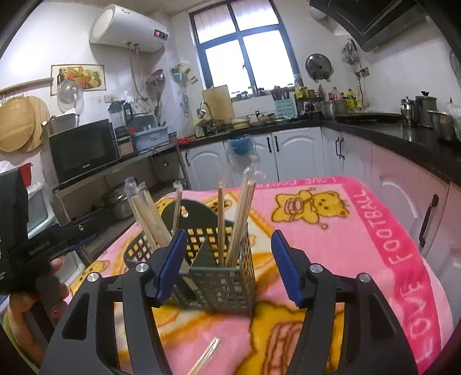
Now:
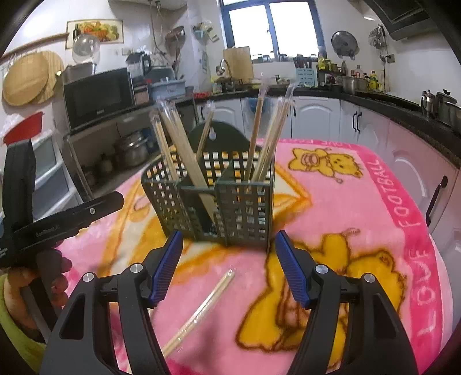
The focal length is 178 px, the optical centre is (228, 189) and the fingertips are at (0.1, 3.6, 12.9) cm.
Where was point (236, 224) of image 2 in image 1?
[217, 298]
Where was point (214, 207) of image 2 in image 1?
[194, 285]
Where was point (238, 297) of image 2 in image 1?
[225, 359]
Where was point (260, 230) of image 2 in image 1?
[240, 301]
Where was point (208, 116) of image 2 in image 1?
[177, 195]
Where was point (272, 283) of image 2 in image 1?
[256, 346]
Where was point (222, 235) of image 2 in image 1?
[205, 305]
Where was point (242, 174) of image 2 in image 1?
[218, 248]
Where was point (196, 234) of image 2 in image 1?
[182, 304]
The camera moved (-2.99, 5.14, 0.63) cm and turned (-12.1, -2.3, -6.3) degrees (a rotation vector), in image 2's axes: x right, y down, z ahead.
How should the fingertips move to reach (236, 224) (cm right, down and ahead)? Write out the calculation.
In image 1: (217, 298)
Lens distortion: too large to triangulate
Estimated depth ≈ 22.2 cm
Right of the camera = (x − centre x) × depth ÷ focal length = (236 − 228) × 22.2 ÷ 178 = 1.0 cm
Down from the camera = (y − centre y) × depth ÷ focal length = (224 − 189) × 22.2 ÷ 178 = 4.4 cm
From the fingertips = (right, down, depth) − fingertips = (1.0, 4.4, 22.2) − (0.1, 3.6, 12.9) = (0.9, 0.8, 9.3) cm
Between the fingers? no
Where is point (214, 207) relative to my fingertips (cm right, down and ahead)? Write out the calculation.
In image 1: (194, 285)
Lens distortion: too large to triangulate
Estimated depth ≈ 22.3 cm
Right of the camera = (x − centre x) × depth ÷ focal length = (214 − 228) × 22.3 ÷ 178 = -1.8 cm
Down from the camera = (y − centre y) × depth ÷ focal length = (207 − 189) × 22.3 ÷ 178 = 2.3 cm
From the fingertips = (right, down, depth) − fingertips = (-1.8, 2.3, 22.3) − (0.1, 3.6, 12.9) = (-1.9, -1.3, 9.4) cm
Between the fingers? no
